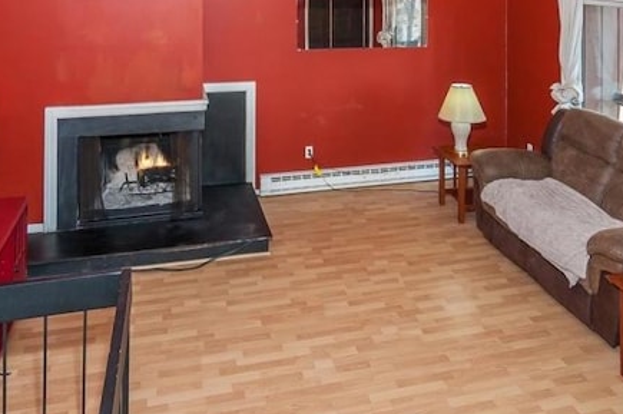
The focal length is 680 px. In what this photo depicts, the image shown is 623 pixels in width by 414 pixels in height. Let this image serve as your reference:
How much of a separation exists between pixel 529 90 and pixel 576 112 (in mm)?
1547

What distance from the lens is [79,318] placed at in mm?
3969

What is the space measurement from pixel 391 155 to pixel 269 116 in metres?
1.28

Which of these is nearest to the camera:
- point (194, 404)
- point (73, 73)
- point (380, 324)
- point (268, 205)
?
point (194, 404)

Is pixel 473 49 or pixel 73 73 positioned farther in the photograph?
pixel 473 49

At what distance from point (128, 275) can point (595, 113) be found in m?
3.79

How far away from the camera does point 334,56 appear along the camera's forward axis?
6.34 m

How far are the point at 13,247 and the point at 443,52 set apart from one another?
174 inches

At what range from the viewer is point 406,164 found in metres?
6.73

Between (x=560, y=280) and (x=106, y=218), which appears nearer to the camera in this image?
(x=560, y=280)

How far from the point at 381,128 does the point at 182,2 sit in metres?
2.44

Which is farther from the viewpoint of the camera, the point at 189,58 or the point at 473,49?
the point at 473,49

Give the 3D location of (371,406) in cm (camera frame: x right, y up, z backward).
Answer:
(27, -91, -311)

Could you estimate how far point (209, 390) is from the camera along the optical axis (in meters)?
3.26

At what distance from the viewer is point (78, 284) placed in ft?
6.75

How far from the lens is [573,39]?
547 centimetres

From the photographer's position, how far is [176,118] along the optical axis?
4.98 m

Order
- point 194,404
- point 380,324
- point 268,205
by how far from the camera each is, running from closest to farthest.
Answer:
point 194,404, point 380,324, point 268,205

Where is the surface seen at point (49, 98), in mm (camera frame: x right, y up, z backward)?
(-1831, 760, -4779)

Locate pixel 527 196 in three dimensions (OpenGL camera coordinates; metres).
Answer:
(1.44, 0.07, -4.56)

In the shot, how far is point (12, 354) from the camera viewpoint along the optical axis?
3.56 metres

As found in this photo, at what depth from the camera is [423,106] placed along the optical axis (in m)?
6.69

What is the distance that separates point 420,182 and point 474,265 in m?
2.12
